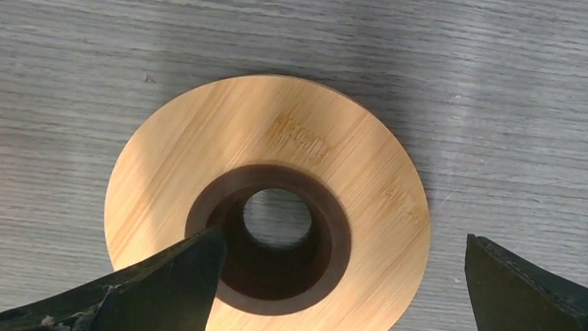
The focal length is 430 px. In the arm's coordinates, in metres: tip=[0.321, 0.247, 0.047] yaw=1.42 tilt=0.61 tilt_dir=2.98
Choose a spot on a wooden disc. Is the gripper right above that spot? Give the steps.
Wooden disc: at (256, 133)
Spot straight below the gripper: (341, 235)
Error right in the picture: about -0.029 m
Error up in the picture: about 0.038 m
Picture right, in the arm's axes = (cos(yaw), sin(yaw)) = (cos(1.42), sin(1.42)) = (0.150, 0.989)
Picture up, in the arm's axes = (-sin(yaw), cos(yaw)) = (-0.989, 0.150)
Move = error right * picture right + error up * picture up = -0.029 * (0.150, 0.989) + 0.038 * (-0.989, 0.150) = (-0.042, -0.023) m
Target = tip + move = (0.321, 0.247) + (-0.042, -0.023) = (0.279, 0.224) m
Length of the move = sqrt((-0.042)^2 + (-0.023)^2) = 0.048 m
Lined up (within 0.02 m)? 0.048 >= 0.02, so no
